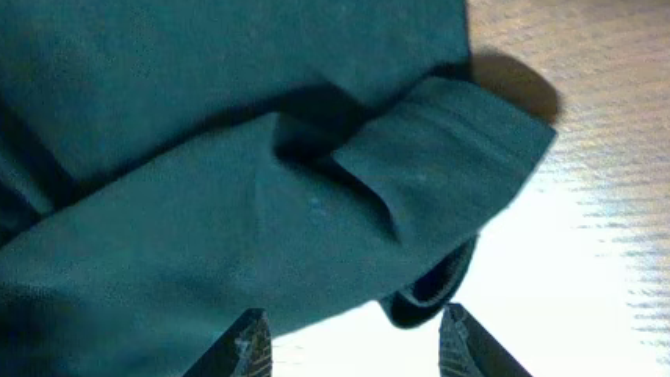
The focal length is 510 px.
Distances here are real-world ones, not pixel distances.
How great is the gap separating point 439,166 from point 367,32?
0.214ft

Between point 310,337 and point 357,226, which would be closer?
point 357,226

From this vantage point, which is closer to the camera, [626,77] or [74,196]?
[626,77]

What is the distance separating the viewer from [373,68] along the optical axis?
214 mm

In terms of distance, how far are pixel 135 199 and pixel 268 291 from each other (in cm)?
9.0

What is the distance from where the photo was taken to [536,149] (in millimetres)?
189

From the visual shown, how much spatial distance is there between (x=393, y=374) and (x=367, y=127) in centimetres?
12.1

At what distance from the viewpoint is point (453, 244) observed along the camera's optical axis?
204mm

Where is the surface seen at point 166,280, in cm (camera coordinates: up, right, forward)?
(-5.0, -9.1, 28.0)

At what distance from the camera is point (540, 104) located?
0.19 m

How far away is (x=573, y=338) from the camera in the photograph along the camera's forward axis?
0.21 m

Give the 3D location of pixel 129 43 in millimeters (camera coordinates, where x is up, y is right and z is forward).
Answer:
(76, -107, 265)

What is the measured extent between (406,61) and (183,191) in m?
0.13

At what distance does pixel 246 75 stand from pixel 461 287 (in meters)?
0.14

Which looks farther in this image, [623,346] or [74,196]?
[74,196]

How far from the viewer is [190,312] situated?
11.09 inches

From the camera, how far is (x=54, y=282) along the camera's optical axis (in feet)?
1.02

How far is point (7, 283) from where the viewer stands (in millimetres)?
327

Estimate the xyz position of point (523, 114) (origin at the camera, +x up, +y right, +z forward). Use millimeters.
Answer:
(28, 71, 188)

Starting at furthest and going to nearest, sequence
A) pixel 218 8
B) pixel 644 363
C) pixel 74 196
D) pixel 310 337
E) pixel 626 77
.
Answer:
pixel 74 196 > pixel 310 337 > pixel 218 8 > pixel 644 363 > pixel 626 77

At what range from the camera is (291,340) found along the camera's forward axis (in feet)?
0.88

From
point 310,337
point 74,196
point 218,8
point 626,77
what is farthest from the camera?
point 74,196

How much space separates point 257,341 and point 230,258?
17.9 centimetres
